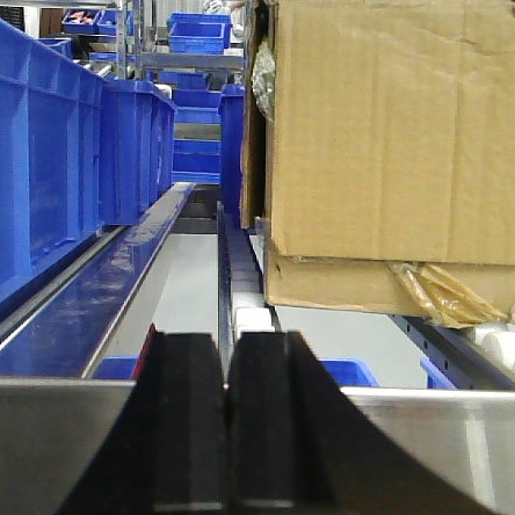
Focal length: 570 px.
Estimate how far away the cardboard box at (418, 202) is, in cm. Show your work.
Real span ≈ 18.5 cm
Endpoints: (418, 0), (418, 314)
Span in pixels = 314 - 0 = 314 px
Depth = focal length · real span / span in pixels = 570 · 18.5 / 314 = 33.6 cm
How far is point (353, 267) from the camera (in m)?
0.354
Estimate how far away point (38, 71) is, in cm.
38.1
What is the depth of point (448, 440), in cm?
17.7
